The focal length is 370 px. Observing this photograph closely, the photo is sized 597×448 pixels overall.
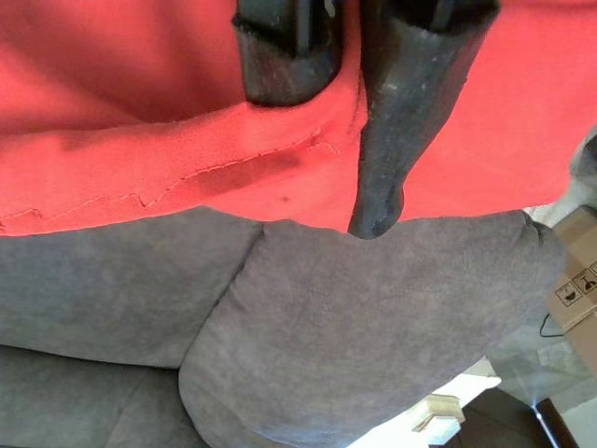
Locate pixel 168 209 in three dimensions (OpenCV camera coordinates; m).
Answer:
(-0.027, -0.004, 0.076)

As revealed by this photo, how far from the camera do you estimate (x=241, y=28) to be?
0.053m

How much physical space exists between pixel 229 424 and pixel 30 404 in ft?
0.924

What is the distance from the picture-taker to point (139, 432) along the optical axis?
0.548 metres

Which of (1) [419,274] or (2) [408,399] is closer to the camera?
(1) [419,274]

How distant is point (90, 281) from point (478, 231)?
1.395 ft

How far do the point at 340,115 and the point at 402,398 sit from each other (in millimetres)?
424

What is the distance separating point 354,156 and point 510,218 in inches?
11.64

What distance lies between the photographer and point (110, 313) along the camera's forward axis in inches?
19.05

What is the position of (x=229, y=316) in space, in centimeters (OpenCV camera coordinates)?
(-8.8, 11.0, 45.6)

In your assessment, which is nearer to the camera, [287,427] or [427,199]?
[427,199]

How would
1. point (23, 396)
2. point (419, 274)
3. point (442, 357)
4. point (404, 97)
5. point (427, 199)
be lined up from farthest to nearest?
point (23, 396), point (442, 357), point (419, 274), point (427, 199), point (404, 97)

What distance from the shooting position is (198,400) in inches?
21.99

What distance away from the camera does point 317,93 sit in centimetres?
5.6

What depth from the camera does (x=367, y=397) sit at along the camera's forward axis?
40.6 cm

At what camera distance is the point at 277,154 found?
0.209 ft

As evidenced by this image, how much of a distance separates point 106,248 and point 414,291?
12.92 inches

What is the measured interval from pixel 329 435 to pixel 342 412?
3.16 inches

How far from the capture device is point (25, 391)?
1.704 ft

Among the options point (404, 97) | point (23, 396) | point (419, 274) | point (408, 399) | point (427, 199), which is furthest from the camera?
point (23, 396)

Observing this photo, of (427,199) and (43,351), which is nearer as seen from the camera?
(427,199)

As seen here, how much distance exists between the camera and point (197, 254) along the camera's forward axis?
428 millimetres

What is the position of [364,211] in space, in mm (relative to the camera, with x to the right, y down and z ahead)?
(16, -4, 89)
